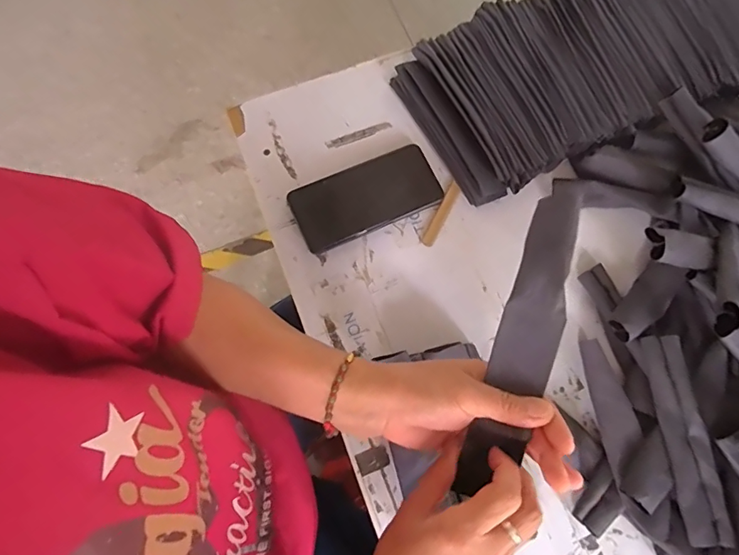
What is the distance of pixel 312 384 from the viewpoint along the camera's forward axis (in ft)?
1.157

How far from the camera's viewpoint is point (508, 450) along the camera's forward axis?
34.3 centimetres

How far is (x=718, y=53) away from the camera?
1.806 feet

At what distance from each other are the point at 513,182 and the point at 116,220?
38.0 centimetres

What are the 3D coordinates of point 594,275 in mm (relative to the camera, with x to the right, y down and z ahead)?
(248, -2, 523)

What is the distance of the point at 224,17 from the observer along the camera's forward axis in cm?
146.3

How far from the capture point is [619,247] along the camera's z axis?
21.23 inches

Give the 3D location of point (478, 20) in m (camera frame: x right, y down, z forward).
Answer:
(0.124, -0.292, 0.541)

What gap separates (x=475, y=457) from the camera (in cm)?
35.1

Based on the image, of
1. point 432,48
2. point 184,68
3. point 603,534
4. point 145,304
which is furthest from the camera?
point 184,68

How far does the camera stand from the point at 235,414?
361mm

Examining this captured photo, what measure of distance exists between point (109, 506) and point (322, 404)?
15.4 centimetres

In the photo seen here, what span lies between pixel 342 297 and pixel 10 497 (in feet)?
1.166

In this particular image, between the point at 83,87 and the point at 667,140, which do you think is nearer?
the point at 667,140

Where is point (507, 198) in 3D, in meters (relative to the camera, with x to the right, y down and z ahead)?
(0.159, -0.091, 0.548)

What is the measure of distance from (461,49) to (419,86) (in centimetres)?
6.0

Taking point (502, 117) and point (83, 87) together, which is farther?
point (83, 87)

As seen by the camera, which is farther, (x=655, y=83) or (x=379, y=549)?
(x=655, y=83)

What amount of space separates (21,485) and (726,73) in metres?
0.727

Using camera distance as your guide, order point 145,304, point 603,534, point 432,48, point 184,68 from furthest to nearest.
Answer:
point 184,68 → point 432,48 → point 603,534 → point 145,304

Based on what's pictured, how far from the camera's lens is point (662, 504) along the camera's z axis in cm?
44.4

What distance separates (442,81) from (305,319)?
0.310m

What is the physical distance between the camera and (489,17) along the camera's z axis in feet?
1.760
